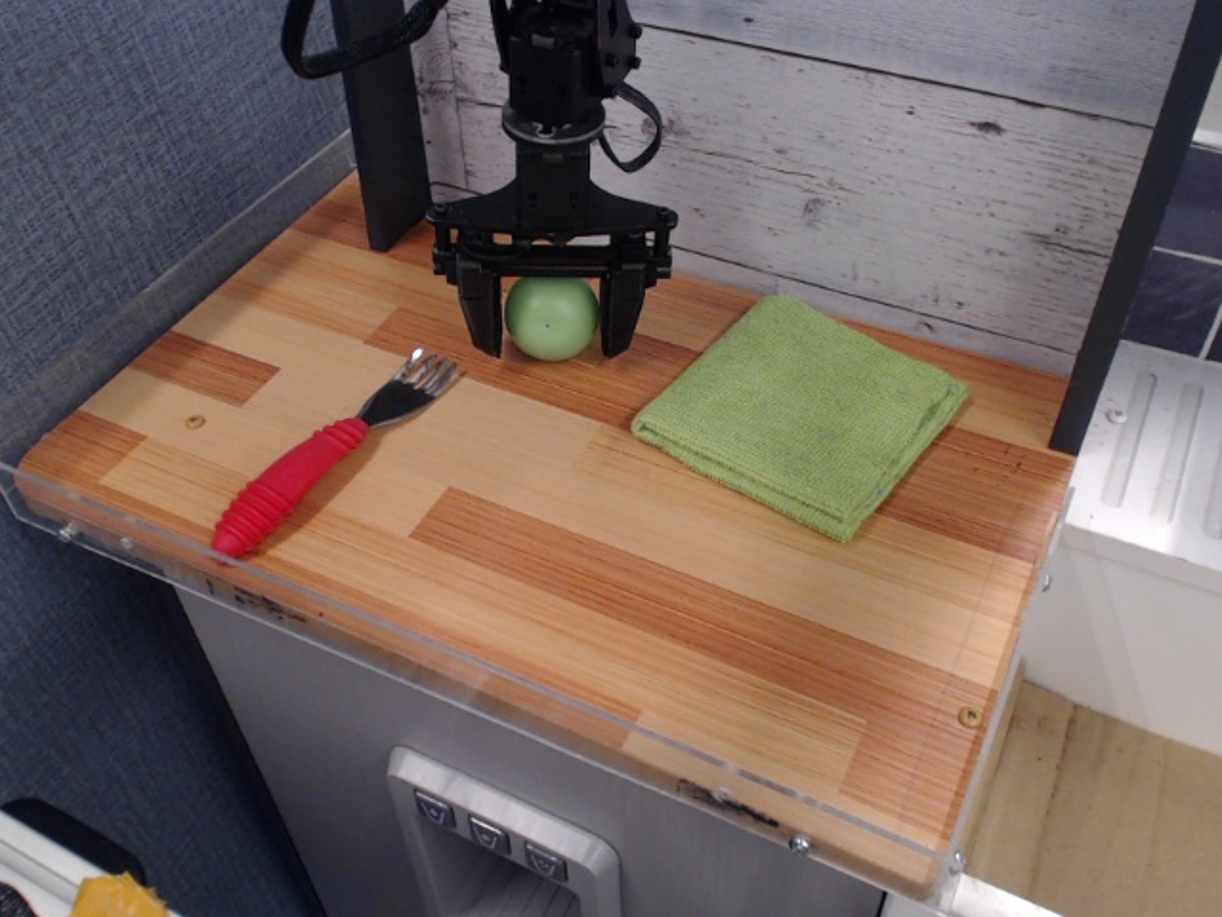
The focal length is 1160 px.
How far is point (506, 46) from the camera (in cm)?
43.2
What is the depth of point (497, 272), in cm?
48.3
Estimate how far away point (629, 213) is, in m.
0.48
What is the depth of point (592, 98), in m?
0.44
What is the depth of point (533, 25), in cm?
42.2
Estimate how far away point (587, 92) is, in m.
0.43
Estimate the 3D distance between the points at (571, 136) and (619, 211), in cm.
5.4
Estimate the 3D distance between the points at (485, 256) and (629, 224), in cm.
6.2
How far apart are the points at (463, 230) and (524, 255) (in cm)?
2.7
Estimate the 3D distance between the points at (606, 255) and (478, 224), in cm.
5.6
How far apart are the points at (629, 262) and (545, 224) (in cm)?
3.9
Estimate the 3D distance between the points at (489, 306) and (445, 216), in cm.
4.2
